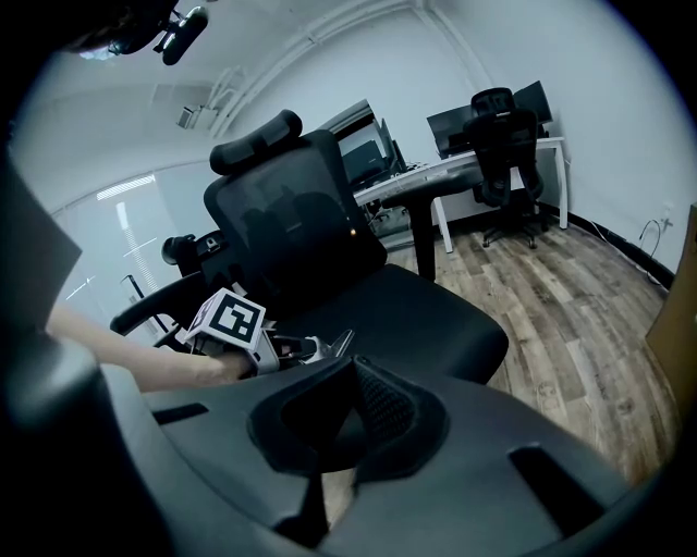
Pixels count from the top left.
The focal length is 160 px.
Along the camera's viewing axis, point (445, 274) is 1.090 meters out.
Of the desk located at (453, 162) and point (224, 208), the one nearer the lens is point (224, 208).
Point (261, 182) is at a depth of 0.463 meters.
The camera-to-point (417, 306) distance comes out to 0.327 meters.
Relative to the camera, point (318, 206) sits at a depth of 0.489 meters.
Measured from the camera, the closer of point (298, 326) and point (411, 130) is point (298, 326).
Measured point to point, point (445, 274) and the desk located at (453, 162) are 0.813 meters apart.
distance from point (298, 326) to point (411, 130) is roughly 2.025 meters
